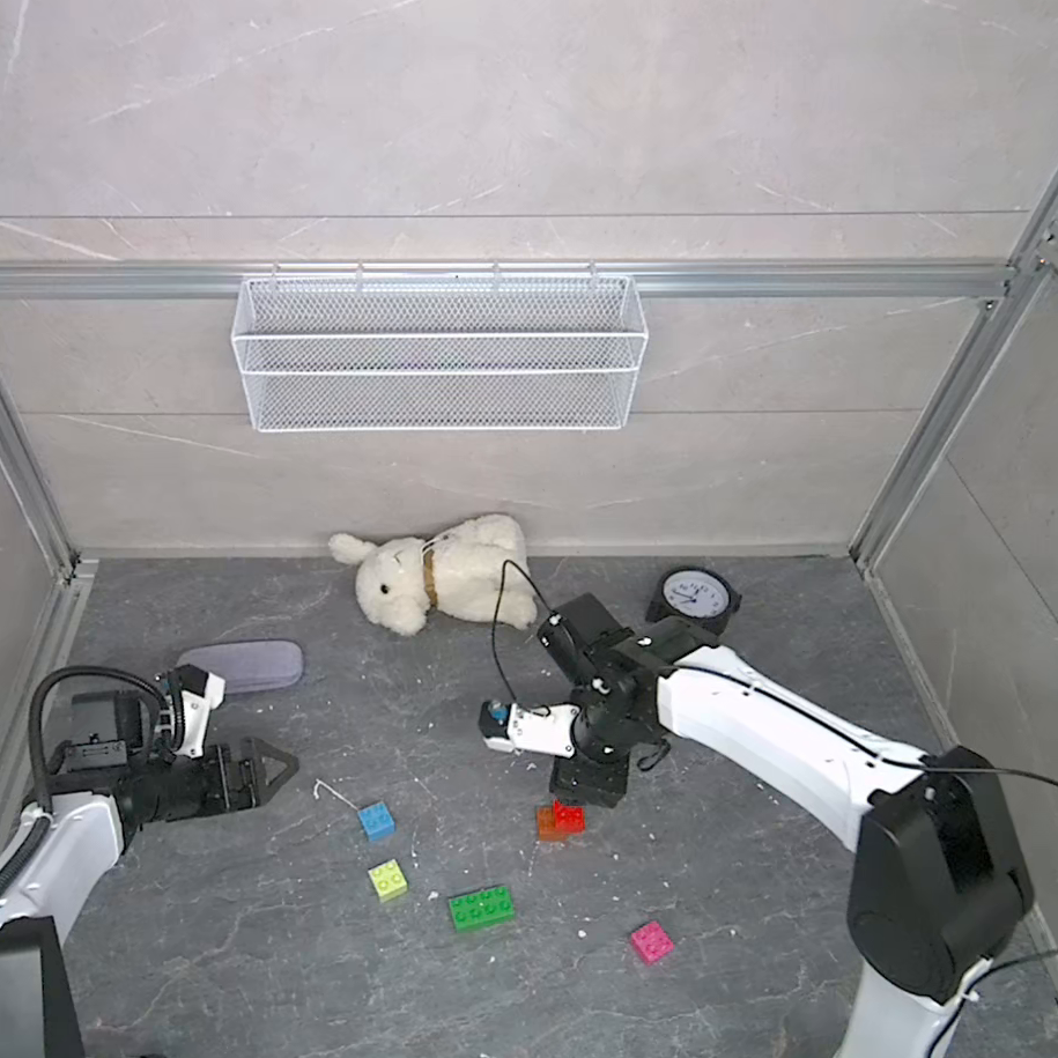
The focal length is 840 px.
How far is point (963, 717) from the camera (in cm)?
109.1
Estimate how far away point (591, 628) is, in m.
0.73
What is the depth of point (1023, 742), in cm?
97.3
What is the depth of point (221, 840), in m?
0.95
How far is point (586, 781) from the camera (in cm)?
78.9
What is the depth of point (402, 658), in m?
1.11
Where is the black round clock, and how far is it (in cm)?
(695, 605), 113.4 cm
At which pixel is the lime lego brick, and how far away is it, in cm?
(389, 879), 90.1 cm
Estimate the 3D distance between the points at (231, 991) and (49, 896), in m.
0.40
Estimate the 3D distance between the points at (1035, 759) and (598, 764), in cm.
55.9
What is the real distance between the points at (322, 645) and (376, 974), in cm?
43.3
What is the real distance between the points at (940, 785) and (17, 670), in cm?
109.4
